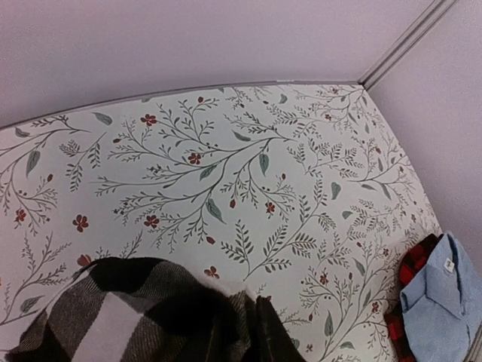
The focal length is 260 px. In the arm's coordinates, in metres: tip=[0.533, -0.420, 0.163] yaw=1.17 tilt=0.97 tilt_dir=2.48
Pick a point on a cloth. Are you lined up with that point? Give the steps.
Cloth: at (416, 258)
Going straight down, the gripper lands at: (239, 307)
Offset right in the image ≈ 0.356 m
Offset up in the image ≈ 0.042 m
Image right, in the arm's axes = (cos(yaw), sin(yaw)) = (cos(1.17), sin(1.17)) = (0.390, 0.921)
Image up, in the arm's axes = (-sin(yaw), cos(yaw)) = (-0.921, 0.390)
Move = offset right × image right + offset up × image up = 0.356 × (0.390, 0.921) + 0.042 × (-0.921, 0.390) = (0.100, 0.344) m
Target = tip + move = (0.533, -0.420) + (0.100, 0.344) = (0.633, -0.076) m
Length of the move = √(0.100² + 0.344²) = 0.358 m
Lined up (within 0.02 m)? 0.358 ≥ 0.02, so no
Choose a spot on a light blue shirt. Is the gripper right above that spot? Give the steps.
Light blue shirt: at (440, 299)
Going straight down, the gripper lands at: (239, 307)
Offset right in the image ≈ 0.349 m
Offset up in the image ≈ -0.032 m (measured parallel to the ground, though from here the point appears above the landing spot)
Image right, in the arm's axes = (cos(yaw), sin(yaw)) = (cos(1.17), sin(1.17)) = (0.390, 0.921)
Image up, in the arm's axes = (-sin(yaw), cos(yaw)) = (-0.921, 0.390)
Move = offset right × image right + offset up × image up = 0.349 × (0.390, 0.921) + (-0.032) × (-0.921, 0.390) = (0.166, 0.309) m
Target = tip + move = (0.533, -0.420) + (0.166, 0.309) = (0.699, -0.111) m
Length of the move = √(0.166² + 0.309²) = 0.351 m
Lined up (within 0.02 m)? 0.351 ≥ 0.02, so no
